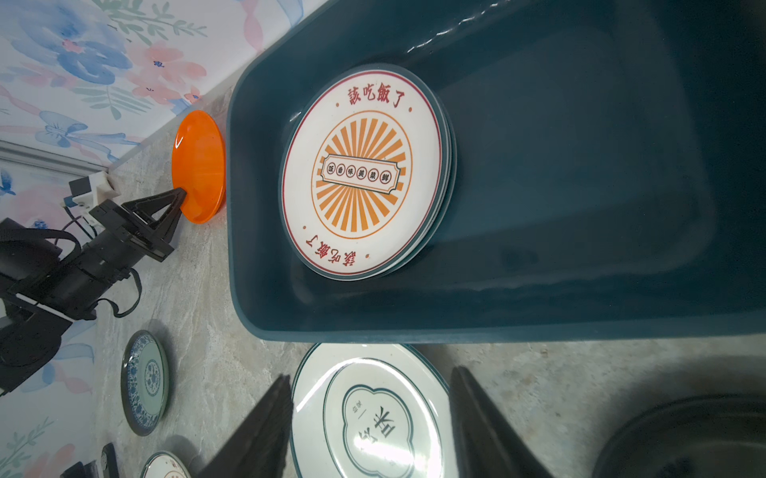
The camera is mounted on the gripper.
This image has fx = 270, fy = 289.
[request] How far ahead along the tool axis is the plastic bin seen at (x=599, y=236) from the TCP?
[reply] 9.6 cm
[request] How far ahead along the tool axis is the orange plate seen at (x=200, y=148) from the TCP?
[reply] 36.5 cm
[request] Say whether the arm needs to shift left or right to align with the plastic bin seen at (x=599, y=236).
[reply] right
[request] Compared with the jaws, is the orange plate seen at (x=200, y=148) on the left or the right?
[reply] left
